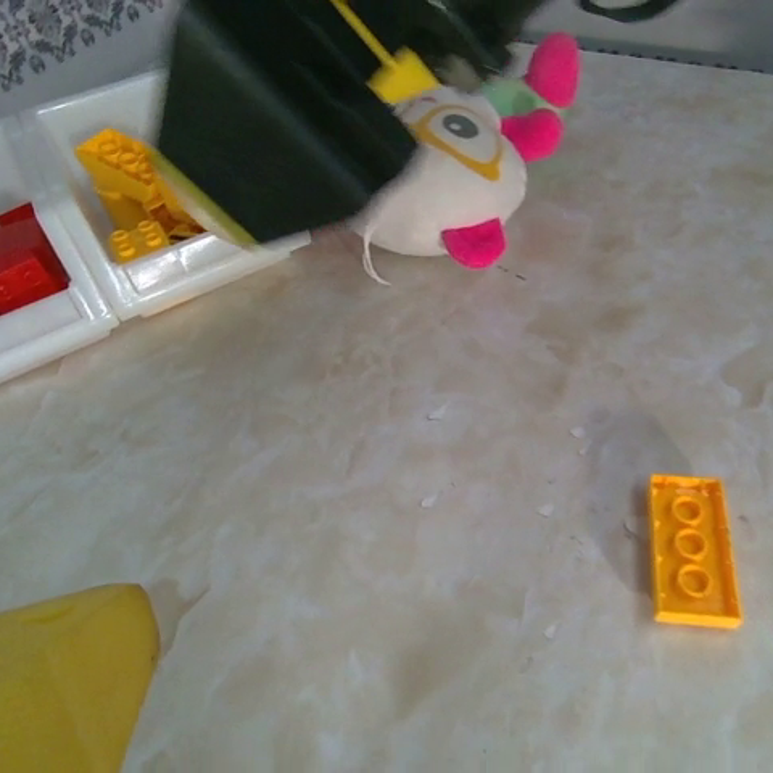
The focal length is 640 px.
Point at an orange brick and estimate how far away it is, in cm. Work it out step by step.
Location: (694, 549)
Opposite edges: (688, 476), (698, 626)
Size in the image = sqrt((698 - 688)^2 + (626 - 476)^2) = 150 px
True size: about 6.5 cm
Distance = focal length * true size / size in the image = 640 * 6.5 / 150 = 27.7 cm
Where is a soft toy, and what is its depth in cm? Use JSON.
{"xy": [443, 184], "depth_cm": 35.5}
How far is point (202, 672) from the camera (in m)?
0.26
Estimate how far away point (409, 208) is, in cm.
35.9
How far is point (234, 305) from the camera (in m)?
0.40
